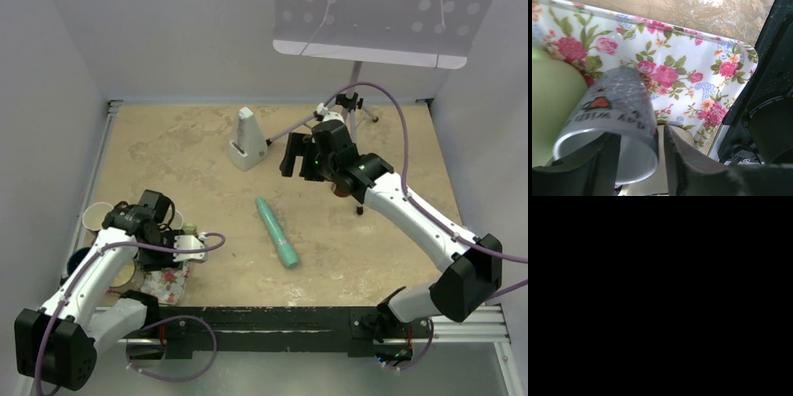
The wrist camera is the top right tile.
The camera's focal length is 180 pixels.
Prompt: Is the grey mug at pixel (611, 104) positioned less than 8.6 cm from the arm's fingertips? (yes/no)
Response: Yes.

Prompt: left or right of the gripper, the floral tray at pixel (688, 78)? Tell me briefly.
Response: Right, I think.

